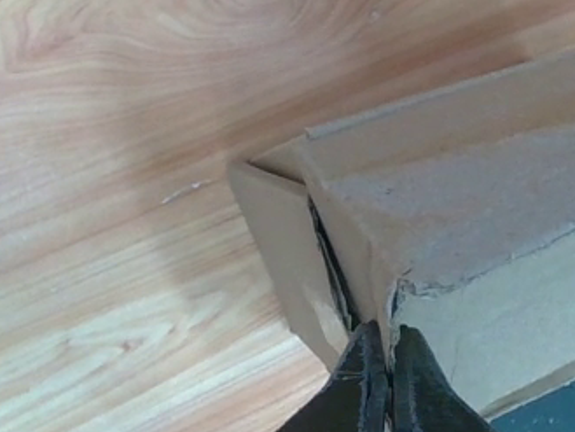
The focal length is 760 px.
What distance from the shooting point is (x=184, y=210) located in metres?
0.24

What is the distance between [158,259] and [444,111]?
0.12 m

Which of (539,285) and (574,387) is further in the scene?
(574,387)

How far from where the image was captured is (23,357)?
0.792 ft

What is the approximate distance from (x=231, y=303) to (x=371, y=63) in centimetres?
9.1

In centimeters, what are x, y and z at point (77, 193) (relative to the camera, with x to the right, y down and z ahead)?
(-6.1, -0.6, 23.7)

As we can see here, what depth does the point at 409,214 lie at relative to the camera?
119 mm

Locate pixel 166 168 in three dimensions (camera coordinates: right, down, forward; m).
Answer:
(-0.036, -0.014, 0.242)

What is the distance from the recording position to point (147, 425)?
254mm

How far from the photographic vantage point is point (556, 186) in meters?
0.12

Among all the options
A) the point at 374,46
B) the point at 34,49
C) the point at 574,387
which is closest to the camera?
the point at 34,49

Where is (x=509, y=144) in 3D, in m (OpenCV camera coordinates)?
(0.040, -0.013, 0.132)

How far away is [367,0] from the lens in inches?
9.70

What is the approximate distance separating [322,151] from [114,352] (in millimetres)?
130

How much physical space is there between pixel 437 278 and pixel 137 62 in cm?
15.5

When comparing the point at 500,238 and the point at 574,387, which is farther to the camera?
the point at 574,387

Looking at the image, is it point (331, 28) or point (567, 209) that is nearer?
point (567, 209)

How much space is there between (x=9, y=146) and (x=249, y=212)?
0.231 ft

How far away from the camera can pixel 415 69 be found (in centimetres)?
25.4

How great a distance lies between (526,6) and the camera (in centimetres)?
25.9

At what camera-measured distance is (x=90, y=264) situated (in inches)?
9.50

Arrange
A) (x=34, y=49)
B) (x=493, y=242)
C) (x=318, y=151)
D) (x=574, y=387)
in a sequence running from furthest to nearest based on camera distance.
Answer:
1. (x=574, y=387)
2. (x=34, y=49)
3. (x=318, y=151)
4. (x=493, y=242)

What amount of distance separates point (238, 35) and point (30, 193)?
0.08 meters
